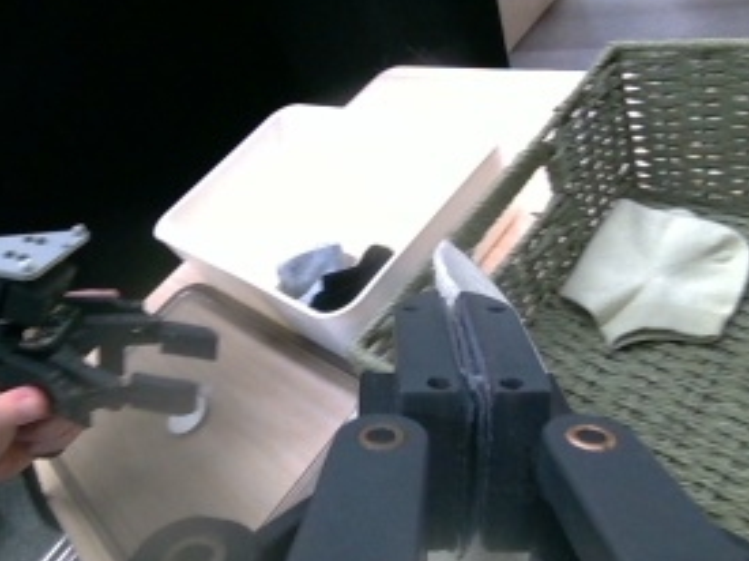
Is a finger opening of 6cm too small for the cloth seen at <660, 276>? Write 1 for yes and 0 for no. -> 1
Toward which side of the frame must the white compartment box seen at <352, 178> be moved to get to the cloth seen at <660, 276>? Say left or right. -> right
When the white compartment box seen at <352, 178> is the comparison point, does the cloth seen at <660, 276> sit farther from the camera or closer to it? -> closer
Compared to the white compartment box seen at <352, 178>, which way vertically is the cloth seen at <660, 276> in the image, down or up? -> down
